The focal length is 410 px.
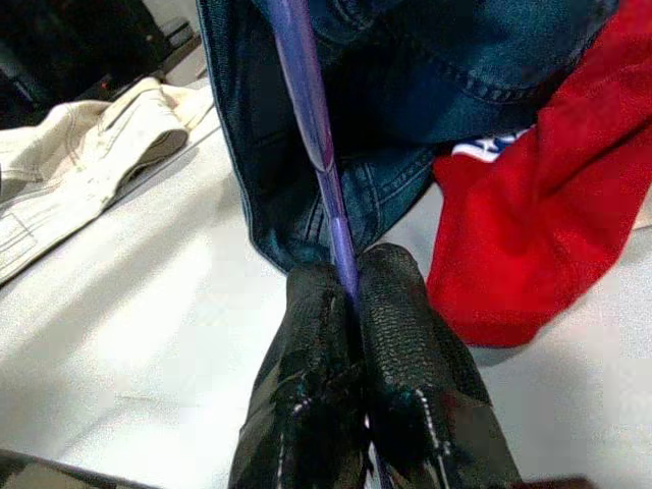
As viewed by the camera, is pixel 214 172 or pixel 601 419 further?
pixel 214 172

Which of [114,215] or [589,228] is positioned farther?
[114,215]

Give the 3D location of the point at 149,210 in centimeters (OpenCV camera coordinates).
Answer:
(-19.6, -3.2, 45.3)

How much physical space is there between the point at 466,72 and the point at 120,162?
43.5cm

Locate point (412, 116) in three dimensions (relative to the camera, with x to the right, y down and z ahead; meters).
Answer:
(0.046, -0.067, 0.226)

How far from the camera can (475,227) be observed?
0.594 feet

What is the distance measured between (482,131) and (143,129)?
424 millimetres

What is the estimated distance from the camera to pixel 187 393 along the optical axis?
0.224 meters

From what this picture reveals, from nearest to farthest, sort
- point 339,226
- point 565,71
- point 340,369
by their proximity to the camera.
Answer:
point 340,369
point 339,226
point 565,71

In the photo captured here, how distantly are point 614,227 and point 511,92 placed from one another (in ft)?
0.277

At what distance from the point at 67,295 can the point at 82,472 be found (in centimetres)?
20.8

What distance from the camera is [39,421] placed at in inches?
10.07

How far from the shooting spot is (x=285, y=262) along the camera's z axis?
0.225 m

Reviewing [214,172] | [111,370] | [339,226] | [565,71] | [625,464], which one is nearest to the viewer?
[339,226]

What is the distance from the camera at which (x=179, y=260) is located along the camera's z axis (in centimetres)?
34.1

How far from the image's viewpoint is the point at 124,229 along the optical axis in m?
0.440

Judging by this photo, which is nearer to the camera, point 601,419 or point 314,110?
point 314,110

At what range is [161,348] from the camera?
263 millimetres

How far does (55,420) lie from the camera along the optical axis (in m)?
0.250

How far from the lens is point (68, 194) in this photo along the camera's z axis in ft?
1.658

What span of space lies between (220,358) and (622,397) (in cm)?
18.8

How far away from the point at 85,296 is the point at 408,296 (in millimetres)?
370

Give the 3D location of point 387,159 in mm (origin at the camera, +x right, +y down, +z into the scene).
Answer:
(37, -48, 250)
